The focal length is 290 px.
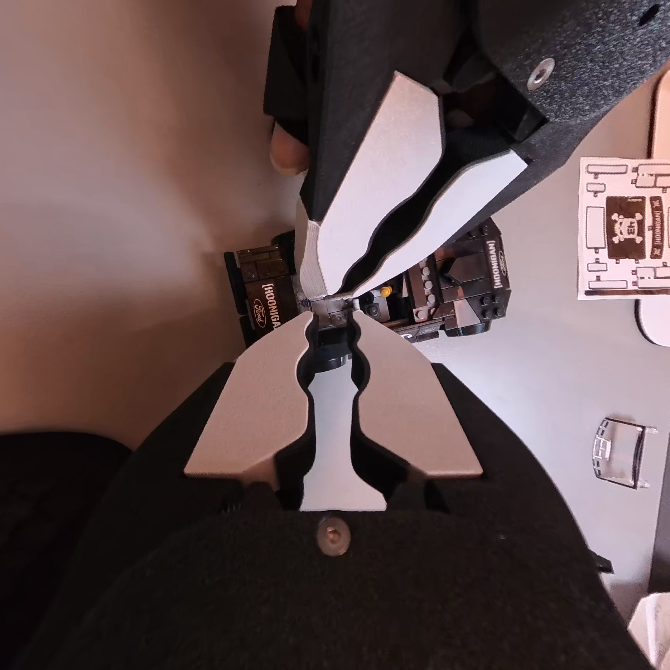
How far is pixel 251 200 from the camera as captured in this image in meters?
0.172

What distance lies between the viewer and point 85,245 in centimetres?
15.5

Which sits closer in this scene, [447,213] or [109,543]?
[109,543]

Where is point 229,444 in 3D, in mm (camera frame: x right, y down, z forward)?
(-25, 26, 69)

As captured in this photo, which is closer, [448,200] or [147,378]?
[448,200]

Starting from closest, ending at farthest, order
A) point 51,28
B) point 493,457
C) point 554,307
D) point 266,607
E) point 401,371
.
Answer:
point 266,607
point 493,457
point 401,371
point 51,28
point 554,307

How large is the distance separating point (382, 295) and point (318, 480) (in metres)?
0.123

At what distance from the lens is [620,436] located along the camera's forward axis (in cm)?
23.2

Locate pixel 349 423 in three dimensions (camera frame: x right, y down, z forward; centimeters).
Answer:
(1.0, 5.7, 18.7)

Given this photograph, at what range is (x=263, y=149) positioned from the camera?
0.565ft

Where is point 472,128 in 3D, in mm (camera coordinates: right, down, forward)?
(43, -64, 90)

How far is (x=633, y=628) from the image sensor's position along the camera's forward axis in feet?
0.719

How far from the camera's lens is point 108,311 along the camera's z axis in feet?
0.517

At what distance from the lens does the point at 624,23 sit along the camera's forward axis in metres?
0.061

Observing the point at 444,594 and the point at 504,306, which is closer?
the point at 444,594

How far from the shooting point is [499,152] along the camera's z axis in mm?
86

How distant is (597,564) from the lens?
0.211 meters

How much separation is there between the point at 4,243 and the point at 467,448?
22.8 cm

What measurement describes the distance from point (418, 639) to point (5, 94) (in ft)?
0.867

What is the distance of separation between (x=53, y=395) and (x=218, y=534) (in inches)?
6.51

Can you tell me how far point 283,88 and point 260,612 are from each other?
0.371ft

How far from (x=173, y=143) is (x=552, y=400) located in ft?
1.003

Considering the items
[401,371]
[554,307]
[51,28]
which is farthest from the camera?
[554,307]
